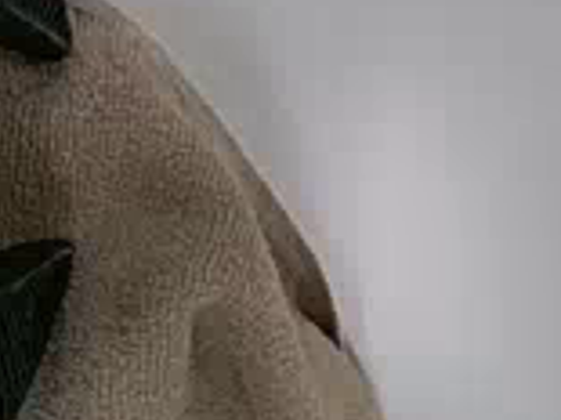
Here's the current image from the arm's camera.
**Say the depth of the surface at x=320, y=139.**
27.5 cm

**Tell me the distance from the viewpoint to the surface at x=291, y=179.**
27.4 cm

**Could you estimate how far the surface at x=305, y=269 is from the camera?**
27.8 cm

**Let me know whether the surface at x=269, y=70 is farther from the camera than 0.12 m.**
yes

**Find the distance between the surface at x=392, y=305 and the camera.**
32.4 cm

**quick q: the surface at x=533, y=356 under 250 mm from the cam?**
no

